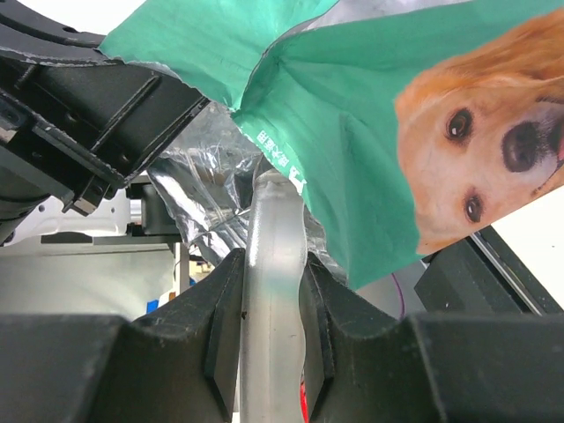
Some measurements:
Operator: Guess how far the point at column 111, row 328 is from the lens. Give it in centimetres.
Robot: Depth: 3.3 cm.
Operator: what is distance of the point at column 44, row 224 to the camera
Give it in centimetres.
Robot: About 31.6 cm from the camera.
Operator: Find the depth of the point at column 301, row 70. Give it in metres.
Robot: 0.142 m, roughly.
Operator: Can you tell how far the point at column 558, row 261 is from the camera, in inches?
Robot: Somewhere near 13.1 in.
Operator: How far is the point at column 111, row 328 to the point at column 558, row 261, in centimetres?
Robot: Around 41.6 cm, point to point.
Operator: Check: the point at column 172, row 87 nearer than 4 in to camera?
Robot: No.
